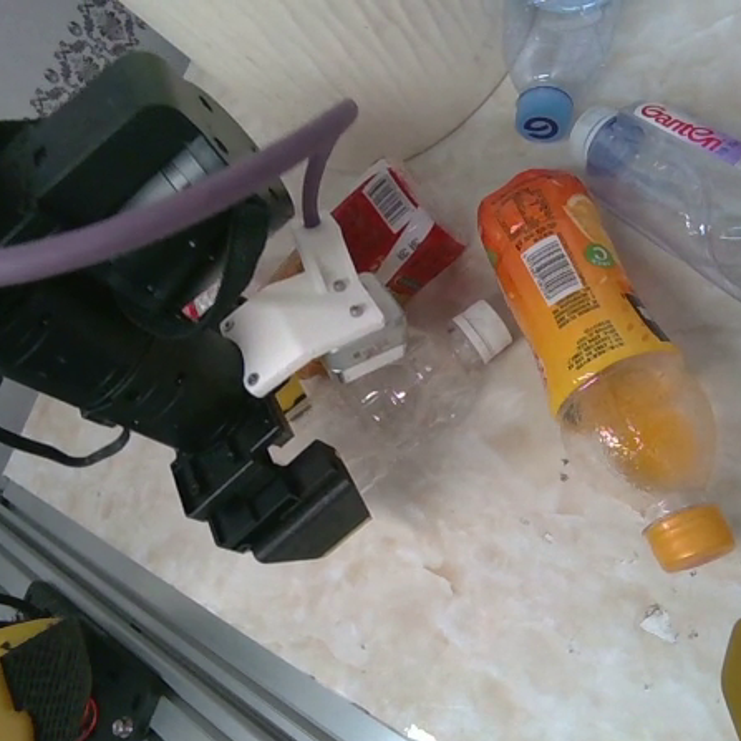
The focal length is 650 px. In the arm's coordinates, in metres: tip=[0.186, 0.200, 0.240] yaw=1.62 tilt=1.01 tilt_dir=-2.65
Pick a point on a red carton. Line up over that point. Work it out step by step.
Red carton: pixel (398, 224)
Going straight down, the gripper lands at: (713, 676)
Offset right in the image ≈ -0.109 m
Offset up in the image ≈ 0.236 m
Image right, in the arm's axes = (cos(yaw), sin(yaw)) = (cos(1.62), sin(1.62)) = (-0.049, 0.999)
Image up, in the arm's axes = (-sin(yaw), cos(yaw)) = (-0.999, -0.049)
Move = offset right * image right + offset up * image up = -0.109 * (-0.049, 0.999) + 0.236 * (-0.999, -0.049) = (-0.230, -0.120) m
Goal = tip + move = (0.186, 0.200) + (-0.230, -0.120) = (-0.044, 0.080) m
Length of the move = sqrt((-0.230)^2 + (-0.120)^2) = 0.259 m
Already lined up (within 0.02 m)? 0.259 >= 0.02, so no
